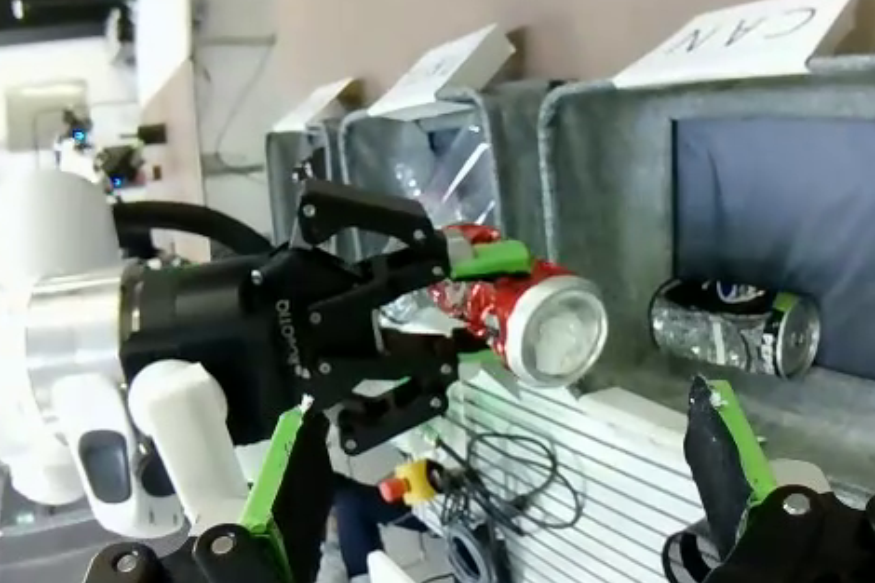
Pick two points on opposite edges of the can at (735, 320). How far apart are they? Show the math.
Physical size ≈ 5.2 cm
Edges: (726, 365), (742, 286)
Size in the image = √((742 - 726)² + (365 - 286)²) = 81 px
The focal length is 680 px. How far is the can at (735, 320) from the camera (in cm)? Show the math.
Depth = focal length · physical size / size in the image = 680 · 5.2 / 81 = 43.7 cm
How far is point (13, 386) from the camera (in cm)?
23.1
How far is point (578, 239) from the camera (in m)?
0.46
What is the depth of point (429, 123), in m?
0.69
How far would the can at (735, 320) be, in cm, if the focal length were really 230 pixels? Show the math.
Depth = focal length · physical size / size in the image = 230 · 5.2 / 81 = 14.8 cm
